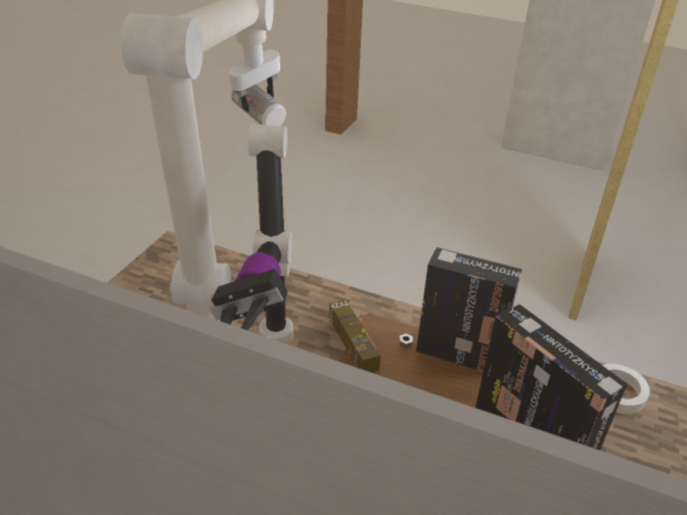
which of the surface at (274, 198) and the surface at (655, 513) does the camera see from farther away Answer: surface at (274, 198)
Between the jar seen at (262, 106) and the surface at (190, 277), what's the distance? I need it in meters. Answer: 0.51
Is the camera closer to the jar seen at (262, 106) than to the surface at (182, 302)? Answer yes or no. Answer: No
Estimate the distance from the camera to the box seen at (354, 336). I need it in meters. Answer: 1.37
depth from camera for the surface at (538, 322)
I need it in meters. Answer: 1.07
